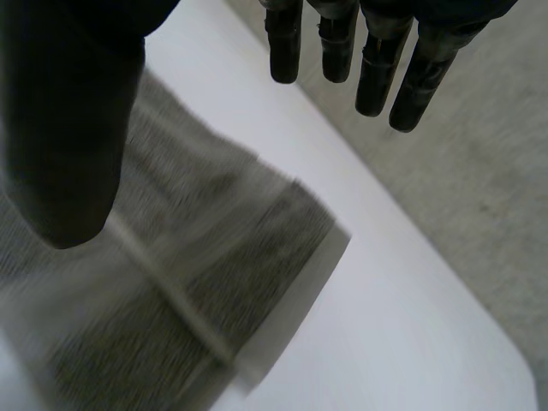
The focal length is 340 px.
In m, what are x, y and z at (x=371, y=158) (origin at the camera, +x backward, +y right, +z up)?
(-0.649, 0.193, 0.085)

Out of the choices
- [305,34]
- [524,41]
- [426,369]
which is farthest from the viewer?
[305,34]

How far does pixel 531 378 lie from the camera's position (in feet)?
1.657

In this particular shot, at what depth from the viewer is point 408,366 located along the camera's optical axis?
35.6cm

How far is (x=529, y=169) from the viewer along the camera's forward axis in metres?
0.513

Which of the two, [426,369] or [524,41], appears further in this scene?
[524,41]

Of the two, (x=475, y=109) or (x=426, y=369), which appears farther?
(x=475, y=109)

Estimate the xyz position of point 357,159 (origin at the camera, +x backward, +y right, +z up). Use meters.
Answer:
(-0.652, 0.167, 0.083)

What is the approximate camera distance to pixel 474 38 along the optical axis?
1.742ft

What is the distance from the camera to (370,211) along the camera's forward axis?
0.538 m

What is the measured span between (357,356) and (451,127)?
16.78 inches

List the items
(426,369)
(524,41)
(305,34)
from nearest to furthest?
1. (426,369)
2. (524,41)
3. (305,34)

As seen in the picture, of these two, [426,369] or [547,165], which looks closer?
[426,369]

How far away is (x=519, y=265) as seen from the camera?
1.756 feet

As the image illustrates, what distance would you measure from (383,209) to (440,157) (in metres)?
0.135

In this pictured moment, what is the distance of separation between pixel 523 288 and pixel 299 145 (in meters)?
0.427

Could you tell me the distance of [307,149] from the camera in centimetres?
54.7

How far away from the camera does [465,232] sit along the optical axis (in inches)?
22.57

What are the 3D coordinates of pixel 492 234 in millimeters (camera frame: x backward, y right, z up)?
(-551, 365, -52)

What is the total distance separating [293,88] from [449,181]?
34.2 cm

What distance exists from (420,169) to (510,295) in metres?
0.251

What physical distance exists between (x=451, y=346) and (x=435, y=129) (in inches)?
13.79

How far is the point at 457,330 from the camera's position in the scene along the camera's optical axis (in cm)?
46.1
